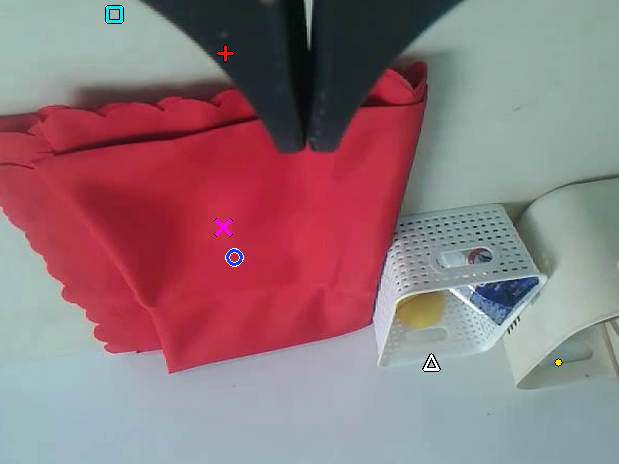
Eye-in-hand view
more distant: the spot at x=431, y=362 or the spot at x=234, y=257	spot at x=431, y=362
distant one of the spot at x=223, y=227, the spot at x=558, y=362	spot at x=558, y=362
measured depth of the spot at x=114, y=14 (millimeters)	310
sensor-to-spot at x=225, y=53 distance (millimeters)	79
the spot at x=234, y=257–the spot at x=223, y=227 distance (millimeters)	54
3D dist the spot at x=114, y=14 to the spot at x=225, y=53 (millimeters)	270
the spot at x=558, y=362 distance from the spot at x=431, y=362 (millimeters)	160
